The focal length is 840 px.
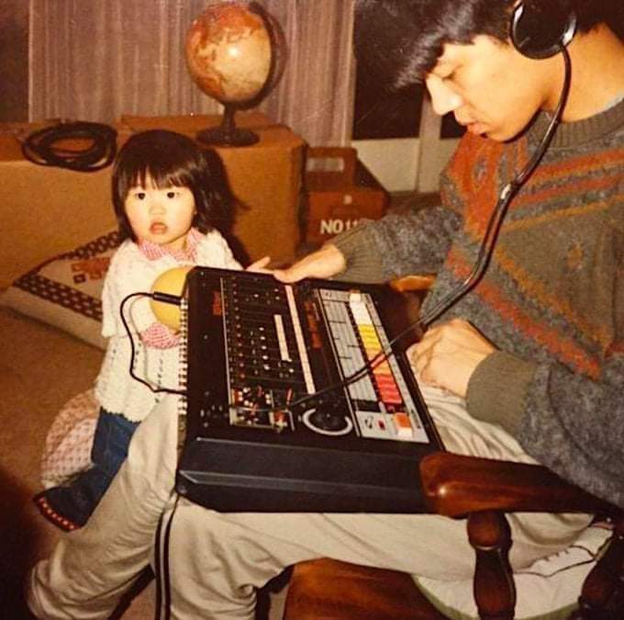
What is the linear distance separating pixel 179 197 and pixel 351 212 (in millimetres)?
1436

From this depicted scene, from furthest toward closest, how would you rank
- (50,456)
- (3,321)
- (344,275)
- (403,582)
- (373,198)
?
(373,198) > (3,321) > (50,456) > (344,275) > (403,582)

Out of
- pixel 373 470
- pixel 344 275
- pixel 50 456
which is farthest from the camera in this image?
pixel 50 456

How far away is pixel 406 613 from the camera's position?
1.05 metres

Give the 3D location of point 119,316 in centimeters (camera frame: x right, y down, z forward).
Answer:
(-37, 1, 159)

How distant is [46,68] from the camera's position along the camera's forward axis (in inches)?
109

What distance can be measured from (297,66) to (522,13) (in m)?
2.20

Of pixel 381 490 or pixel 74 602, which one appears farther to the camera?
pixel 74 602

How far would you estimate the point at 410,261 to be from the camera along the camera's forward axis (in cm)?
143

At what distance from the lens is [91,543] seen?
3.99ft

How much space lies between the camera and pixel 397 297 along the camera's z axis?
1.46 metres

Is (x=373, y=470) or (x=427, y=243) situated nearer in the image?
(x=373, y=470)

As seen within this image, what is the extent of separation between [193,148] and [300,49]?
1.54 metres

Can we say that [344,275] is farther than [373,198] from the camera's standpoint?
No

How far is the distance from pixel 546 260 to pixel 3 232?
1894 mm

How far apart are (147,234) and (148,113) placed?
151 centimetres

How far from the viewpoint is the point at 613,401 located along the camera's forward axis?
932 millimetres

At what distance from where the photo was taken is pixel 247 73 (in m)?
2.64

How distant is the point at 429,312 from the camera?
1.30m

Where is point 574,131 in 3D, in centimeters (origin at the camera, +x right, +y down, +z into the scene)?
(34, -23, 110)

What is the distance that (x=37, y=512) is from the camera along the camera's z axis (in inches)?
67.4

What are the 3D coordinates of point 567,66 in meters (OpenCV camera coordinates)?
(0.31, -0.30, 1.03)

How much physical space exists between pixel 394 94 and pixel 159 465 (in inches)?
23.6
